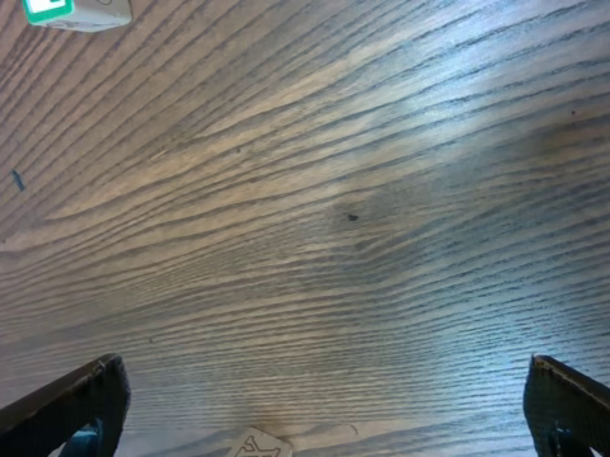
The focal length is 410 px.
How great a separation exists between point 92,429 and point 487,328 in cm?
14.3

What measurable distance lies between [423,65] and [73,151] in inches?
7.78

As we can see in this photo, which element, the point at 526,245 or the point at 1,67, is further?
the point at 1,67

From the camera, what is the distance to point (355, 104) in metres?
0.162

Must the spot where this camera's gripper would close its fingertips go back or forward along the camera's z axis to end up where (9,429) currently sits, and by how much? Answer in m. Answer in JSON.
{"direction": "back", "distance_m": 0.031}

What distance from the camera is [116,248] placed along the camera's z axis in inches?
9.76

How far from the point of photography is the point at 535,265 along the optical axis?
15.0 cm

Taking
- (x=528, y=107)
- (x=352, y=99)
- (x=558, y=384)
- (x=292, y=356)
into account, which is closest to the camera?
(x=558, y=384)

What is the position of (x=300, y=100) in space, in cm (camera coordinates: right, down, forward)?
(-0.2, -5.3, 17.1)

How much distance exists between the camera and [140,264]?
0.244 m

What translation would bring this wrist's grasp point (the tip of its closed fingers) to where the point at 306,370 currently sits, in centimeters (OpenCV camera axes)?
(-0.3, 3.9, 11.9)

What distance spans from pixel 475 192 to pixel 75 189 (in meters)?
0.221

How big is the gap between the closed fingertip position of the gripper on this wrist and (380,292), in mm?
92

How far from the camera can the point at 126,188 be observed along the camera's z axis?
0.753ft

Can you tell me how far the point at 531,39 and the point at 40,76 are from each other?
9.57 inches

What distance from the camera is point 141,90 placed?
20.4 cm

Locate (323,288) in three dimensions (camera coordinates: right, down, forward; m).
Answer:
(0.009, 0.028, 0.194)

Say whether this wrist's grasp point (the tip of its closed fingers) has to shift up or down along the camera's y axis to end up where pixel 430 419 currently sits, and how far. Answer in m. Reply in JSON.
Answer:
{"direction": "down", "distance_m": 0.056}

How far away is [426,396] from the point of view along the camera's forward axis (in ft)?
0.617

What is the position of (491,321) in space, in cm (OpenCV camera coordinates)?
(7.6, 3.8, 16.4)

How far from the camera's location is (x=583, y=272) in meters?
0.144

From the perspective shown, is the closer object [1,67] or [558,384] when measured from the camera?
[558,384]

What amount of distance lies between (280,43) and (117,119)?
0.102 metres

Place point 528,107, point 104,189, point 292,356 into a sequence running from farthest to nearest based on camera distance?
1. point 104,189
2. point 292,356
3. point 528,107

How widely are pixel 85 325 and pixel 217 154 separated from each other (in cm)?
17.3

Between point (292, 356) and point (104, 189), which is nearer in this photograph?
point (292, 356)

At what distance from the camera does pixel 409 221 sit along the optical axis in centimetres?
16.6
